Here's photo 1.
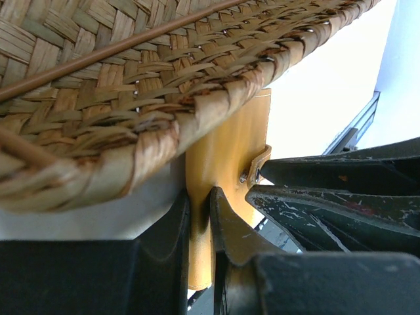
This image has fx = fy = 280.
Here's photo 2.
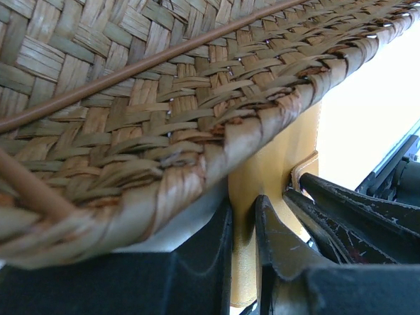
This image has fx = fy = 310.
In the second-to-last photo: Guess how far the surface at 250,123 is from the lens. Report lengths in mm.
157 mm.
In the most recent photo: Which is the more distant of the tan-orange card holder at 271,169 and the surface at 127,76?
The tan-orange card holder at 271,169.
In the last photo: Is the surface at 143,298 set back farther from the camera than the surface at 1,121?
No.
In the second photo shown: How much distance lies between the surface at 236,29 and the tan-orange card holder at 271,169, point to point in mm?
64 mm.
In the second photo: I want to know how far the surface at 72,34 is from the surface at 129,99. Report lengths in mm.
20 mm.
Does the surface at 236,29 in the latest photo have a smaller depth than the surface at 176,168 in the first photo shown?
Yes.
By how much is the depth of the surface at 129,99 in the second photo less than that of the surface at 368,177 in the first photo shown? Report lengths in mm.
54 mm.
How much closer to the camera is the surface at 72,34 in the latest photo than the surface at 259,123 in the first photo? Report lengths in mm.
85 mm.
